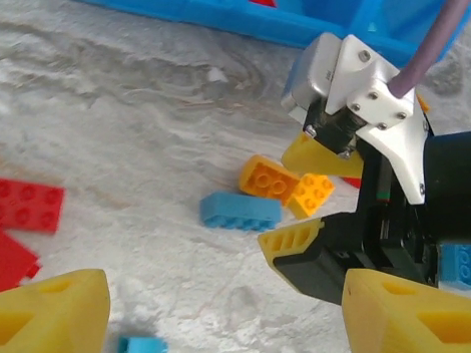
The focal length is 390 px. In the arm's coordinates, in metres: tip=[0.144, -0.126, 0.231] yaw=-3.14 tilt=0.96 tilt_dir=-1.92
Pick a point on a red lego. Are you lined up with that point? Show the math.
Red lego: pixel (18, 205)
Going straight down, the gripper lands at: (86, 309)
Gap right in the picture: about -0.056 m
Gap up in the picture: about 0.064 m
Picture right, in the arm's axes = (cos(yaw), sin(yaw)) = (cos(-3.14), sin(-3.14)) = (-1.000, -0.002)
Picture up, in the arm's axes = (-sin(yaw), cos(yaw)) = (0.002, -1.000)
Move = gap right * picture right + gap up * picture up = -0.056 * (-1.000, -0.002) + 0.064 * (0.002, -1.000) = (0.056, -0.064) m
Target = tip + move = (0.144, -0.126) + (0.056, -0.064) = (0.200, -0.190) m
Length of the move = sqrt(0.056^2 + (-0.064)^2) = 0.085 m
Lined up (within 0.02 m)? 0.085 >= 0.02, so no
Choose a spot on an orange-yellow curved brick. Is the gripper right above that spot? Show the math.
Orange-yellow curved brick: pixel (314, 188)
Going straight down, the gripper lands at: (86, 309)
Gap right in the picture: about 0.194 m
Gap up in the picture: about 0.112 m
Picture right, in the arm's axes = (cos(yaw), sin(yaw)) = (cos(-3.14), sin(-3.14)) = (-1.000, -0.002)
Picture up, in the arm's axes = (-sin(yaw), cos(yaw)) = (0.002, -1.000)
Move = gap right * picture right + gap up * picture up = 0.194 * (-1.000, -0.002) + 0.112 * (0.002, -1.000) = (-0.194, -0.112) m
Target = tip + move = (0.144, -0.126) + (-0.194, -0.112) = (-0.050, -0.238) m
Length of the move = sqrt((-0.194)^2 + (-0.112)^2) = 0.224 m
Lined up (within 0.02 m)? 0.224 >= 0.02, so no
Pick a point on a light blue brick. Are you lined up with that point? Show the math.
Light blue brick: pixel (222, 210)
Going straight down, the gripper lands at: (86, 309)
Gap right in the picture: about 0.091 m
Gap up in the picture: about 0.076 m
Picture right, in the arm's axes = (cos(yaw), sin(yaw)) = (cos(-3.14), sin(-3.14)) = (-1.000, -0.002)
Picture up, in the arm's axes = (-sin(yaw), cos(yaw)) = (0.002, -1.000)
Move = gap right * picture right + gap up * picture up = 0.091 * (-1.000, -0.002) + 0.076 * (0.002, -1.000) = (-0.091, -0.076) m
Target = tip + move = (0.144, -0.126) + (-0.091, -0.076) = (0.053, -0.202) m
Length of the move = sqrt((-0.091)^2 + (-0.076)^2) = 0.119 m
Lined up (within 0.02 m)? 0.119 >= 0.02, so no
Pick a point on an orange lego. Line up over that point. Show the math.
Orange lego: pixel (266, 178)
Going straight down, the gripper lands at: (86, 309)
Gap right in the picture: about 0.137 m
Gap up in the picture: about 0.112 m
Picture right, in the arm's axes = (cos(yaw), sin(yaw)) = (cos(-3.14), sin(-3.14)) = (-1.000, -0.002)
Picture up, in the arm's axes = (-sin(yaw), cos(yaw)) = (0.002, -1.000)
Move = gap right * picture right + gap up * picture up = 0.137 * (-1.000, -0.002) + 0.112 * (0.002, -1.000) = (-0.137, -0.112) m
Target = tip + move = (0.144, -0.126) + (-0.137, -0.112) = (0.007, -0.238) m
Length of the move = sqrt((-0.137)^2 + (-0.112)^2) = 0.177 m
Lined up before moving (within 0.02 m)? 0.177 >= 0.02, so no
